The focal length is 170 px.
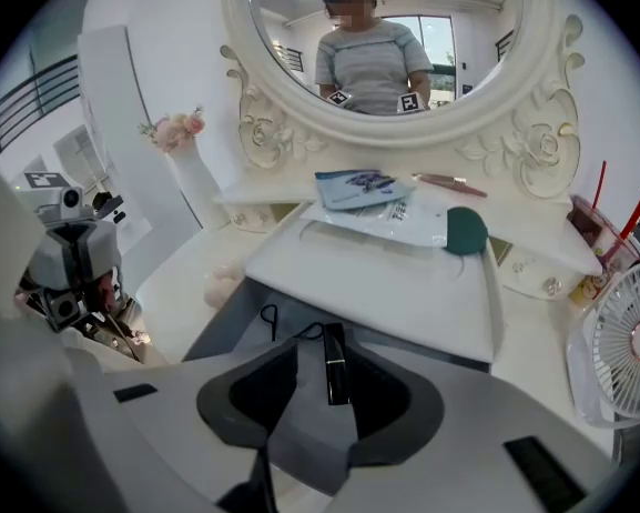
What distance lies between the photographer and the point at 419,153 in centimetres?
22.4

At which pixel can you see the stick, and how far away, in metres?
[337,376], 0.132 metres

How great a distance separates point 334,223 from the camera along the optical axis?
0.563ft

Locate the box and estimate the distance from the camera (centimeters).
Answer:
(243, 320), 18.3 centimeters

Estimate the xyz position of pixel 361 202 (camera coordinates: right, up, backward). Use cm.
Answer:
(4.8, 6.3, -18.7)

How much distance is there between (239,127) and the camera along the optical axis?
1.042 ft

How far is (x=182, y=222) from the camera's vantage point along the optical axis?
2.648ft

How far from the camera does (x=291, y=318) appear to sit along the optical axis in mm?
192

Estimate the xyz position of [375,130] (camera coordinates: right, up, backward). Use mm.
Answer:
(87, 198, -220)

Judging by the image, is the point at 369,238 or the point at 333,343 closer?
the point at 333,343

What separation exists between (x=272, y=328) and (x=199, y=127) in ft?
1.402

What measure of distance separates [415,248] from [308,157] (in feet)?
0.924

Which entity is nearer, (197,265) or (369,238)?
(369,238)

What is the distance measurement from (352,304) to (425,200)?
0.503 feet

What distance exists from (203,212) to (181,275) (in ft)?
0.608

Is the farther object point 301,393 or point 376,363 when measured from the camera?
point 301,393

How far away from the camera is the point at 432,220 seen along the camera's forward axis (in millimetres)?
149

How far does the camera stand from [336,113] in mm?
228

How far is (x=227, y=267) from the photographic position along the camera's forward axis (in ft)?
0.809
